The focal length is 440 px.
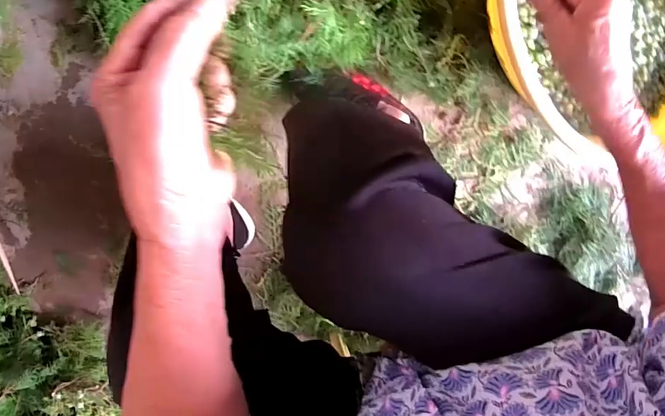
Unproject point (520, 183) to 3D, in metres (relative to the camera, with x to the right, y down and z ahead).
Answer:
(0.321, -0.041, 0.697)

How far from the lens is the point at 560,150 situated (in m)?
0.681

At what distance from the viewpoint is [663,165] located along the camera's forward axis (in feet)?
0.816

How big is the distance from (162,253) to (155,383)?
3.15 inches

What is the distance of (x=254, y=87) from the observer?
23.02 inches

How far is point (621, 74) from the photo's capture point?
0.236 meters

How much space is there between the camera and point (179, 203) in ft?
0.619

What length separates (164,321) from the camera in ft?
0.669

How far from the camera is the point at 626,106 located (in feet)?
0.799

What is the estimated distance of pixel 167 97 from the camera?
17.3 centimetres

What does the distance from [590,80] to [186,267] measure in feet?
0.882

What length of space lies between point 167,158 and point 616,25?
0.920ft

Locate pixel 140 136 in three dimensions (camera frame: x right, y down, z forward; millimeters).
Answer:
(-83, -30, 173)

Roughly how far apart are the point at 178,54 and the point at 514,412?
0.254 meters

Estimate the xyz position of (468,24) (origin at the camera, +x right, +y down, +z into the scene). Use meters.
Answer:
(0.206, -0.278, 0.597)

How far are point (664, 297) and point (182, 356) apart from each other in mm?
351

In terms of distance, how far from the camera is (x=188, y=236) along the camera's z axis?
0.642 ft
